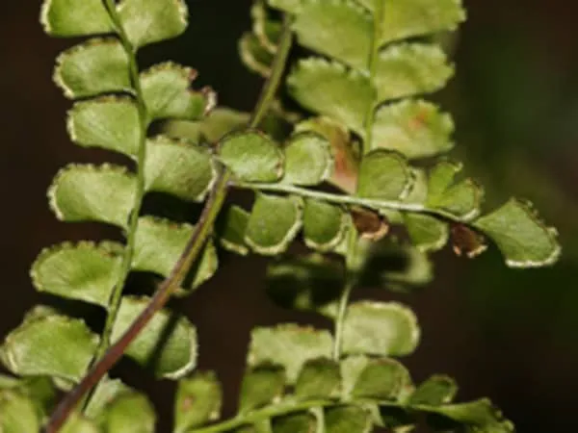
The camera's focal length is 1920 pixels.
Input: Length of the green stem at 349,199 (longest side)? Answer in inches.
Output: Approx. 1.0 inches.
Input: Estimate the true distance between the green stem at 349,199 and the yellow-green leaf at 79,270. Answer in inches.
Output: Approx. 1.2 inches.
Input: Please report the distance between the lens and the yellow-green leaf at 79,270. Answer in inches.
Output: Approx. 8.3 inches.
